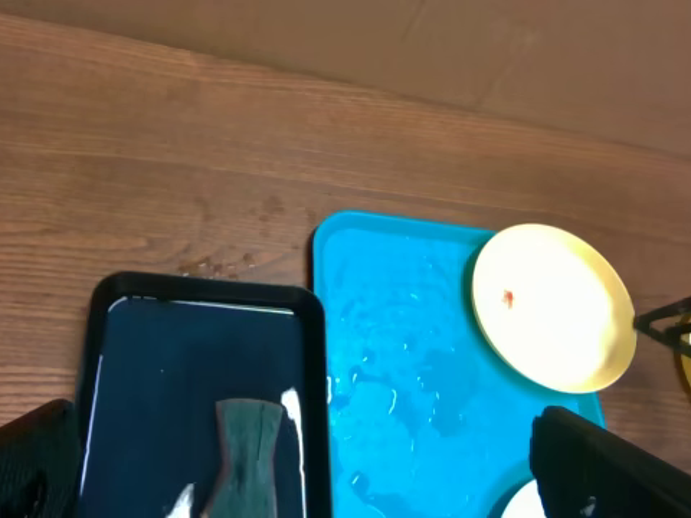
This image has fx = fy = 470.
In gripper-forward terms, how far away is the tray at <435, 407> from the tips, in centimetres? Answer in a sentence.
The approach depth from the fingertips to the tray at <435, 407> is about 25.7 cm.
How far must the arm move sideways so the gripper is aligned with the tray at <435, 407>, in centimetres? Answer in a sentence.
The side-to-side move that centers the gripper on the tray at <435, 407> is 11.9 cm right.
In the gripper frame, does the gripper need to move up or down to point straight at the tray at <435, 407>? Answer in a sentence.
For pointing at the tray at <435, 407>, the required vertical shift in the gripper frame is down.
